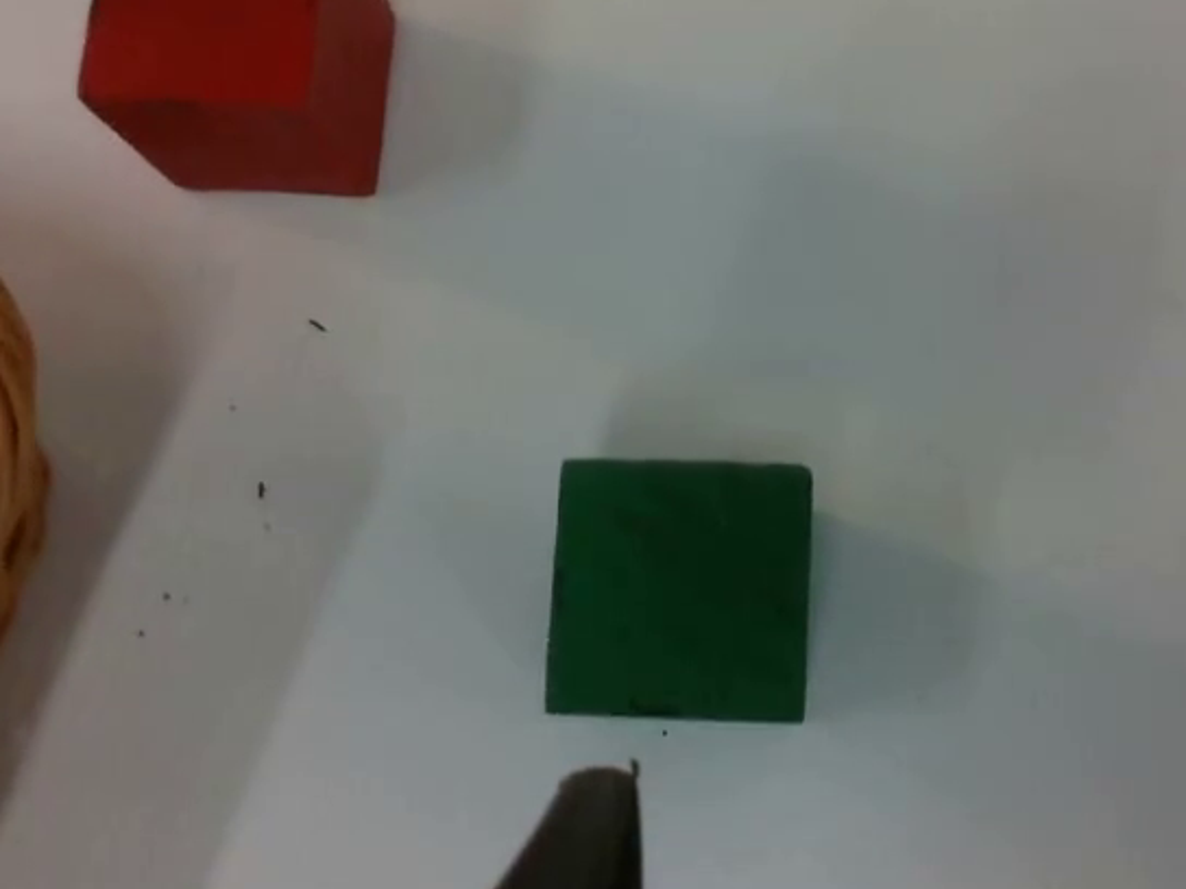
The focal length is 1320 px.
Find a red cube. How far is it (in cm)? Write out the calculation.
Pixel: (236, 53)
Opposite edges: (82, 58), (389, 70)
Size in pixels = sqrt((389 - 82)^2 + (70 - 58)^2) = 307 px
Real size: about 6.8 cm
Depth = focal length * real size / size in pixels = 1320 * 6.8 / 307 = 29.2 cm
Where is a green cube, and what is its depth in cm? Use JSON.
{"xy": [679, 589], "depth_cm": 24.6}
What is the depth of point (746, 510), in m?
0.249
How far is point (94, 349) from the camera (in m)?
0.317
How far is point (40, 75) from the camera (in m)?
0.331
